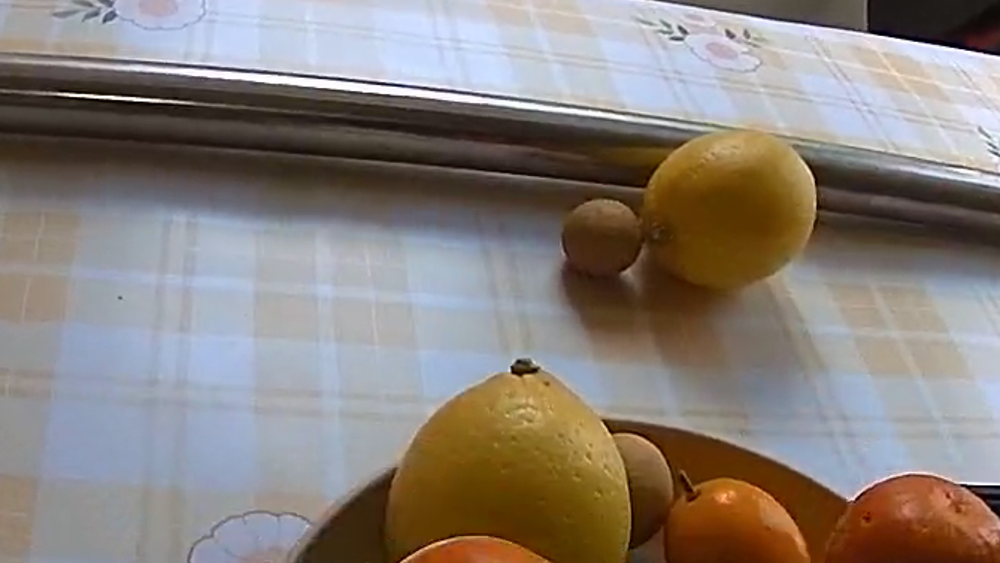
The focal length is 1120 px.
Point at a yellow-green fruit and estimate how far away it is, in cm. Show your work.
Position in the image: (517, 456)
Edge pixels: (406, 449), (628, 494)
Apparent size = sqrt((628 - 406)**2 + (494 - 449)**2) = 227 px
True size ~ 5.0 cm
Distance from the camera = focal length * true size / apparent size = 1120 * 5.0 / 227 = 24.7 cm
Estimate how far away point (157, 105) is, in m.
0.361
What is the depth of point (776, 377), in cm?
36.8
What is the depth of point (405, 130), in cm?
38.5
